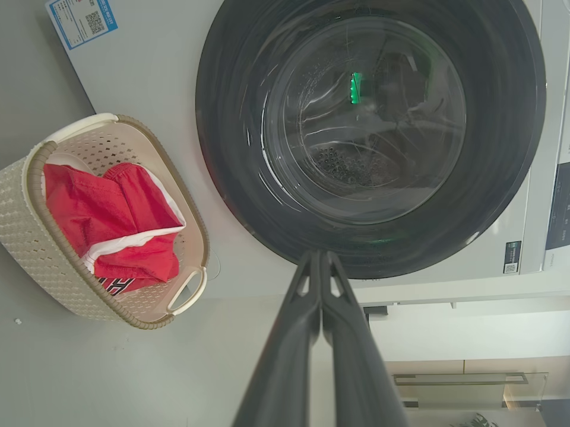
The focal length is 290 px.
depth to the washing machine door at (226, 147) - 38.6 centimetres
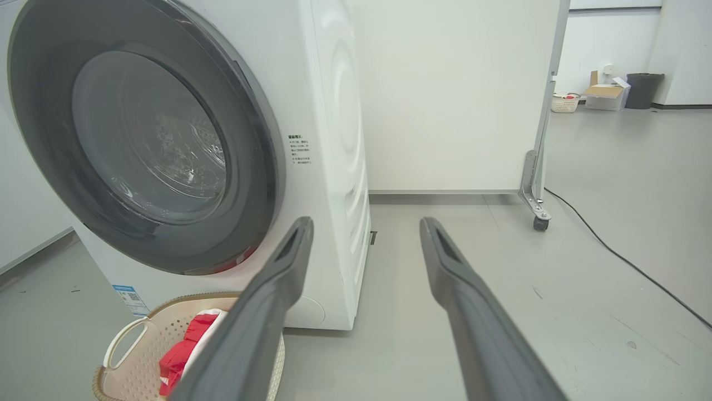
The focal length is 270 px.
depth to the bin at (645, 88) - 229.9 centimetres
